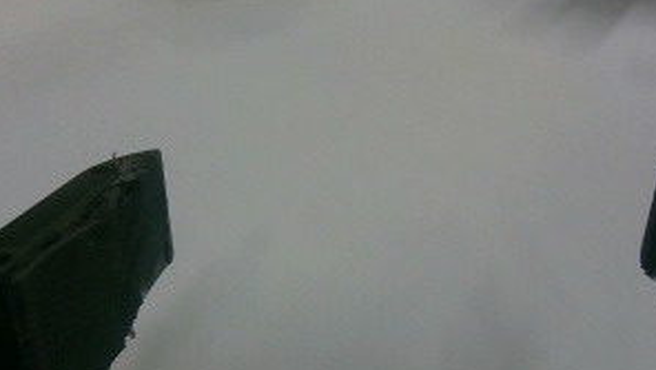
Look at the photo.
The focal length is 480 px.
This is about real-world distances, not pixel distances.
The direct distance between the point at (568, 107) and the point at (111, 36) works out to 27.0cm.
The camera sees the point at (52, 213) at a depth of 6.8cm.
Measured point to point, the point at (380, 282) and the point at (586, 127) are 14.4cm apart.
In the real scene, the point at (176, 60) and the point at (52, 213) are separated by 22.9cm, point to point.
The depth of the point at (568, 107) is 24.8cm.
Measured from the camera, the point at (595, 313) is 16.5cm away.
